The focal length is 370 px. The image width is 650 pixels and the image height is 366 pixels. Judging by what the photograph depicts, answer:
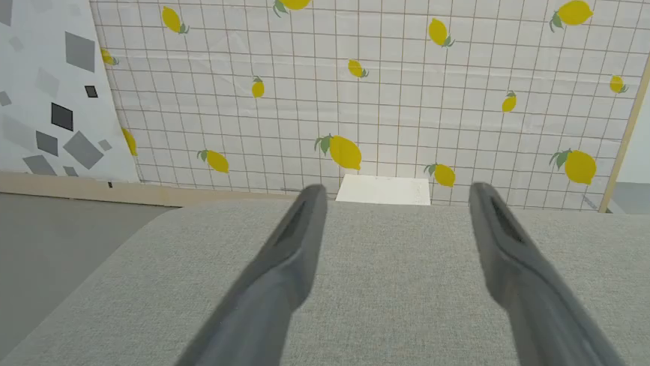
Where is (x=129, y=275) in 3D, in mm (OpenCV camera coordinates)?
(-173, 82, 356)

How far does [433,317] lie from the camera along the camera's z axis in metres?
0.263

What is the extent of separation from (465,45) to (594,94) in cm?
31.8

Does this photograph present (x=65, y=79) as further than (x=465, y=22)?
Yes

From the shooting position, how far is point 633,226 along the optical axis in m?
0.350

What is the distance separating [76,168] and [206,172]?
0.377m

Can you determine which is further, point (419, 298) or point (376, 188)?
point (376, 188)

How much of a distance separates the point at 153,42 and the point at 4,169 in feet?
2.192

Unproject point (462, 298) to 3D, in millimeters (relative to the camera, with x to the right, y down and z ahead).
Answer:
(106, 90, 275)

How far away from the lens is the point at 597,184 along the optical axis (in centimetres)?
81.8

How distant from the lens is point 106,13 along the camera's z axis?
86.5 centimetres

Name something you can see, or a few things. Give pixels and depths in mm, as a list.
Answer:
- lemon-patterned panel (370, 77): 815 mm

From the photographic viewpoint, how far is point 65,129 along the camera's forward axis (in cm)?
104.1

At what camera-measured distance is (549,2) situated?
66.8 centimetres

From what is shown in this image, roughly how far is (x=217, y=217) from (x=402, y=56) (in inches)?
21.71

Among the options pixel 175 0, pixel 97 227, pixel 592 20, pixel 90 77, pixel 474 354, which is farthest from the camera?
pixel 97 227

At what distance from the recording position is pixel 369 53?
31.13 inches

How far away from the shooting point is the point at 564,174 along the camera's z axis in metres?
0.826
